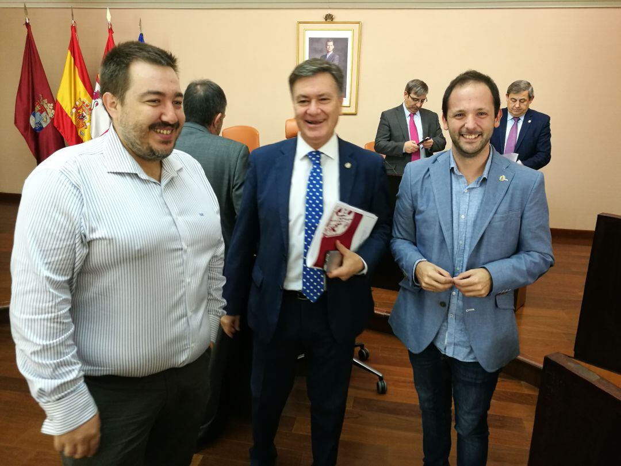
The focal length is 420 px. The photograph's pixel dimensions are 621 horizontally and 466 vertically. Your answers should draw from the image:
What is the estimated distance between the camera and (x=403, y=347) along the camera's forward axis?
3.02 metres

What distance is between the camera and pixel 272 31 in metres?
5.51

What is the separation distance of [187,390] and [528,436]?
72.7 inches

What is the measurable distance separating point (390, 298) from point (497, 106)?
2.56m

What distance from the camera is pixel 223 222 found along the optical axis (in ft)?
6.73

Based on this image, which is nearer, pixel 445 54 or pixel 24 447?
pixel 24 447

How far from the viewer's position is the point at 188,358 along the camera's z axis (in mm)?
1185

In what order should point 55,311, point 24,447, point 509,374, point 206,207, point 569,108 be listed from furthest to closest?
point 569,108 → point 509,374 → point 24,447 → point 206,207 → point 55,311

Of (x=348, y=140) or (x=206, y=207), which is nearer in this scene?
(x=206, y=207)

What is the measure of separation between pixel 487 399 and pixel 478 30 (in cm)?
500

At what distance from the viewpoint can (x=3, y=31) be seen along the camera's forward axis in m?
5.99

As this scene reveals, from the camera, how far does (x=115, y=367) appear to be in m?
1.04

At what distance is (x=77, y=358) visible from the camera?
97 centimetres

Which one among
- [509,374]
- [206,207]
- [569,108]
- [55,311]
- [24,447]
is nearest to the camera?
[55,311]

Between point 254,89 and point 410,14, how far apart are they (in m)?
2.21

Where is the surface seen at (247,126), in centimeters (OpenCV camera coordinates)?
(-79, -134, 530)

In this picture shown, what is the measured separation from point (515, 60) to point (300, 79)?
4801 millimetres

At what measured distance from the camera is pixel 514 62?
5.17m

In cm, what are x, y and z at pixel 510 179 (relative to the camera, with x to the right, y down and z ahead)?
(65, -17, 137)

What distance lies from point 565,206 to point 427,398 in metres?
4.88

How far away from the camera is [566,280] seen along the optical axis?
13.4 ft

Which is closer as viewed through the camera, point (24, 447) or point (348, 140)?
point (24, 447)

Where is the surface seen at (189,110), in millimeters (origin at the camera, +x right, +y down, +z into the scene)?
(-593, -599, 2062)
